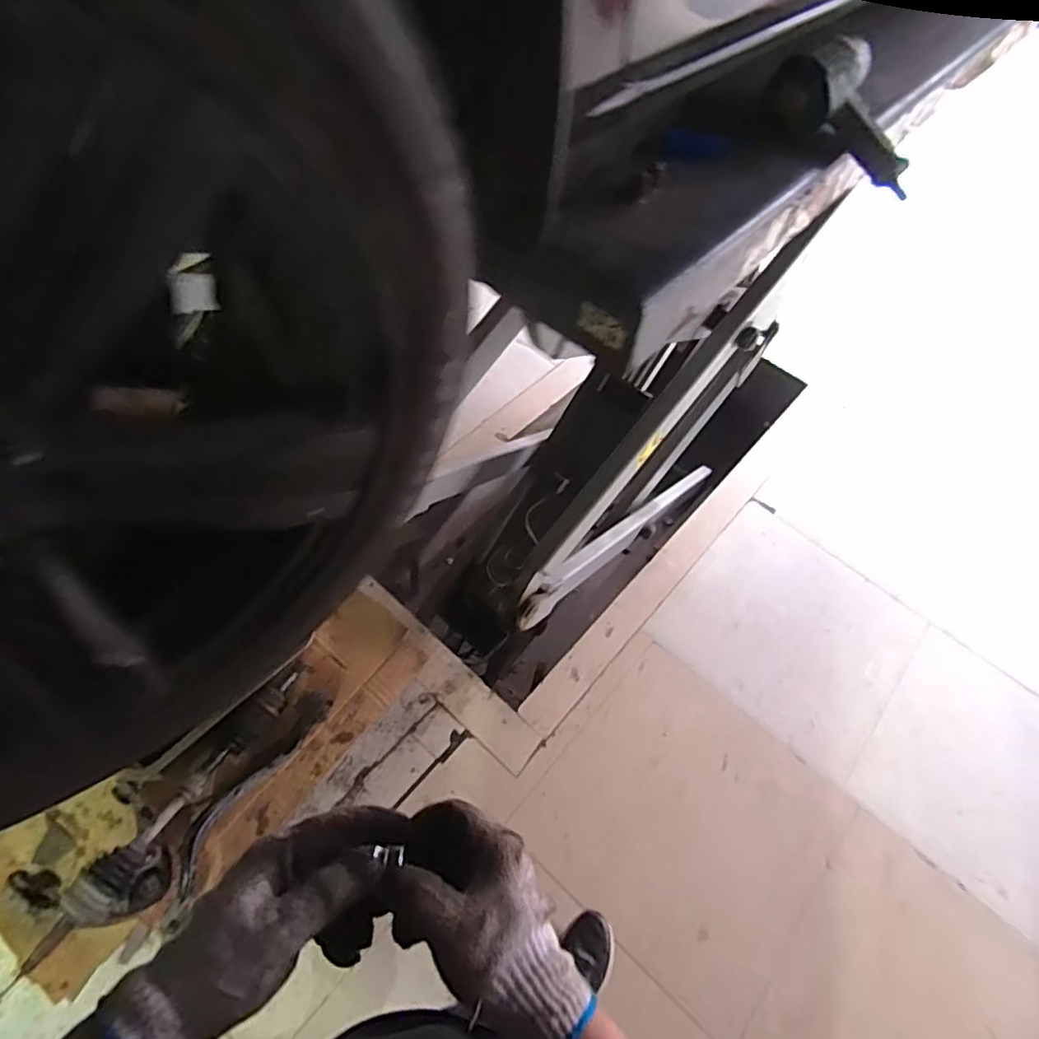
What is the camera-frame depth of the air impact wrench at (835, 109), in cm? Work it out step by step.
Edges: (848, 35), (902, 200)
True size parallel to the image plane ≈ 20.4 cm
Size in pixels = √((902 − 848)² + (200 − 35)²) = 174 px
Focal length ≈ 610 px
Distance = focal length × true size ÷ size in pixels = 610 × 20.4 ÷ 174 = 71.5 cm
